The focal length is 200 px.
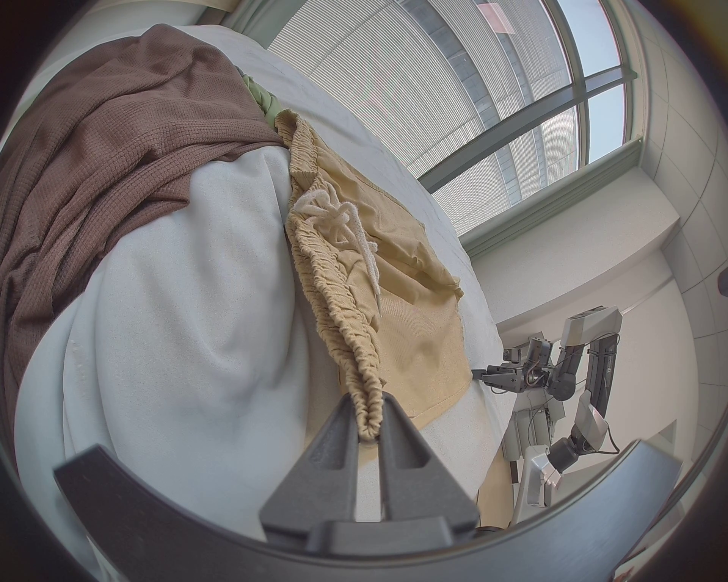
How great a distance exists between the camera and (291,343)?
12.2 cm

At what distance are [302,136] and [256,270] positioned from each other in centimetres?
15.6

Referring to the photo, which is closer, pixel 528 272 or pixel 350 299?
pixel 350 299

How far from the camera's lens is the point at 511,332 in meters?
2.069

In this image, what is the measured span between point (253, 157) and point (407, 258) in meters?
0.207

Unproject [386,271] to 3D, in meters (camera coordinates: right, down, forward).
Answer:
(0.027, -0.024, 0.228)

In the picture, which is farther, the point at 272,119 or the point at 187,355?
the point at 272,119

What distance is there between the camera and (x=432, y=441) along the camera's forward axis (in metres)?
0.196

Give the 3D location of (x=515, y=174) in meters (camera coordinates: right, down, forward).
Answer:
(1.261, -0.978, 1.228)

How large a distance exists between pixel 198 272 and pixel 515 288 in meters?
2.276

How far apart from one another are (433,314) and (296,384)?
0.830 ft

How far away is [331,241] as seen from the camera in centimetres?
12.9

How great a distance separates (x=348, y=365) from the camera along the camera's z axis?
0.083 meters

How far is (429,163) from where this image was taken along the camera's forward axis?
1222 millimetres

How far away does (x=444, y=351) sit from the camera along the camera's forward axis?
304 millimetres

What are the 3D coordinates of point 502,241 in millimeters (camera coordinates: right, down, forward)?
(1452, -519, 1760)

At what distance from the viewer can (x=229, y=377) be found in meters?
0.075

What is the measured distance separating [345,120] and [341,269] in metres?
0.726

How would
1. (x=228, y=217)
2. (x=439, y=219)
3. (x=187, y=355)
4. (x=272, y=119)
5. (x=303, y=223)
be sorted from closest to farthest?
(x=187, y=355) → (x=228, y=217) → (x=303, y=223) → (x=272, y=119) → (x=439, y=219)

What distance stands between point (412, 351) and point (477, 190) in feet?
5.635

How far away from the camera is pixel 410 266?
0.273 meters

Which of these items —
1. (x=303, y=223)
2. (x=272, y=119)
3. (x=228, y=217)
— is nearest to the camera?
(x=228, y=217)

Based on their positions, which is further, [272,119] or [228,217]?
[272,119]
